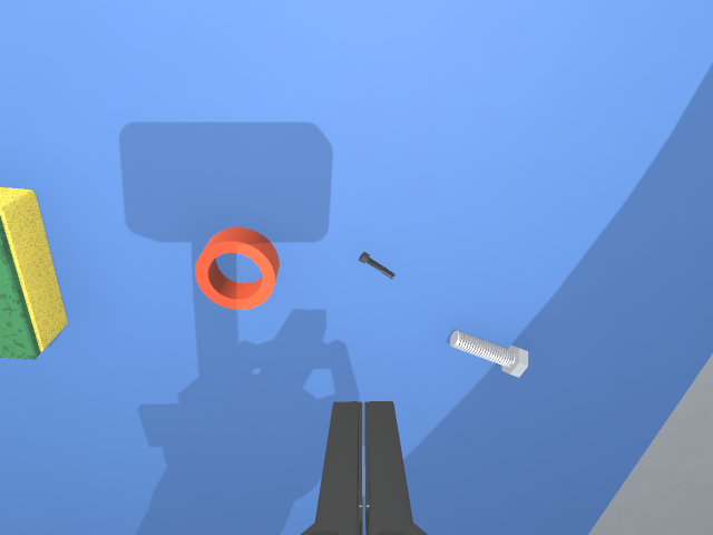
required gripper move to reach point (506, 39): right 7.1 centimeters, up 8.8 centimeters and forward 16.5 centimeters
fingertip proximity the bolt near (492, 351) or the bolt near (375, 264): the bolt near (375, 264)
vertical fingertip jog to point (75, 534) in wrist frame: down 32.3 centimeters
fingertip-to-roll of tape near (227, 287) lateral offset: left 8.4 centimeters
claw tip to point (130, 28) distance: 21.9 centimeters
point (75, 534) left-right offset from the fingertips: left 26.3 centimeters
